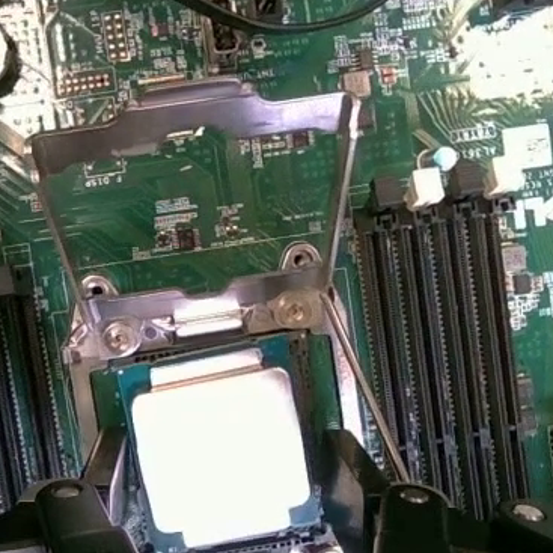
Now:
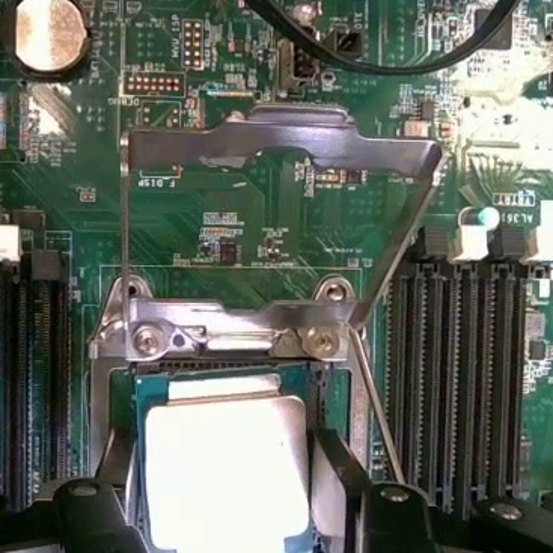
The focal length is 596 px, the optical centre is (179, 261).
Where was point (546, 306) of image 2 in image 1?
[524, 237]
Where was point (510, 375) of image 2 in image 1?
[494, 315]
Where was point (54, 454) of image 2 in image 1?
[48, 462]
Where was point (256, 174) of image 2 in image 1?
[201, 154]
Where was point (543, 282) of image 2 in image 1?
[517, 213]
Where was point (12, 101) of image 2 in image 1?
out of view
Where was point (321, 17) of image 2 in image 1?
out of view
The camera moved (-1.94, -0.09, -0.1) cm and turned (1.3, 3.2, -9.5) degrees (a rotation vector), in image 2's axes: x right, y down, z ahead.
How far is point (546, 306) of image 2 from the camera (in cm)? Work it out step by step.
Same point in image 1: (524, 237)
Lens distortion: small
Corrected for the turn = (524, 237) rotated by (-1.3, -3.2, 9.5) degrees = (479, 304)
Parallax in x = 479 − 546 = -67 px
Pixels from centre = 479 − 179 = 300 px
Depth = (focal length × move right − pixels from centre × move ahead) ÷ parallax = (596 × (-1.94) − 300 × (-0.1)) ÷ (-67) = (-1156.24 − (-30)) ÷ (-67) = -1126.24 ÷ (-67) = 16.8 cm
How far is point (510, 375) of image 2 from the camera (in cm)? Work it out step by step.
Same point in image 1: (494, 315)
Lens distortion: small
Corrected for the turn = (494, 315) rotated by (-1.3, -3.2, 9.5) degrees = (440, 374)
Parallax in x = 440 − 510 = -70 px
Pixels from centre = 440 − 179 = 261 px
Depth = (focal length × move right − pixels from centre × move ahead) ÷ parallax = (596 × (-1.94) − 261 × (-0.1)) ÷ (-70) = (-1156.24 − (-26.1)) ÷ (-70) = -1130.14 ÷ (-70) = 16.1 cm
